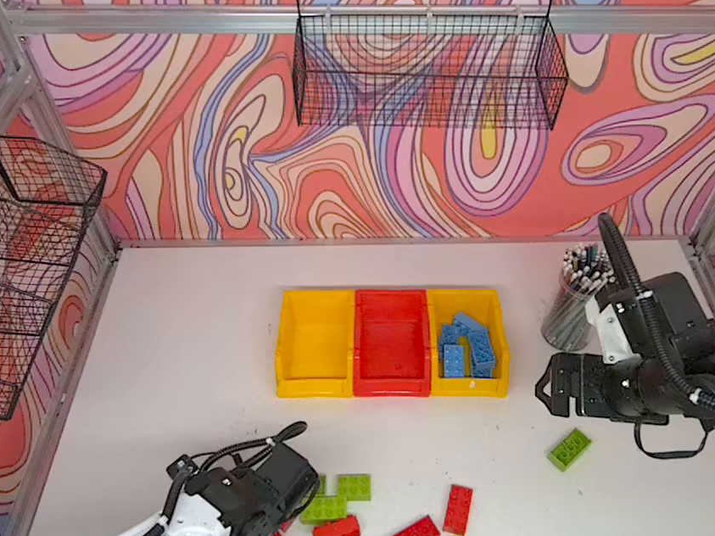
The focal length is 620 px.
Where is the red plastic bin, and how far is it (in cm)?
(393, 335), 108.0 cm
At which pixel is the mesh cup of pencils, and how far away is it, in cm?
(585, 272), 95.3 cm
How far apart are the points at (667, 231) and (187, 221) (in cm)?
99.0
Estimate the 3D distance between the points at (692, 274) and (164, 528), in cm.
108.9
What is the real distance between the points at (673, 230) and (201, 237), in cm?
98.0
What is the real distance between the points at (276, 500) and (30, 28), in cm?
78.3
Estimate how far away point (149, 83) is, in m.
1.028
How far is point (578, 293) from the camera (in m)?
0.970
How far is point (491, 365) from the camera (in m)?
1.005
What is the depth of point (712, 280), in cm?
124.8
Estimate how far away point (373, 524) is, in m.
0.877
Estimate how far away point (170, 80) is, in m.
1.026
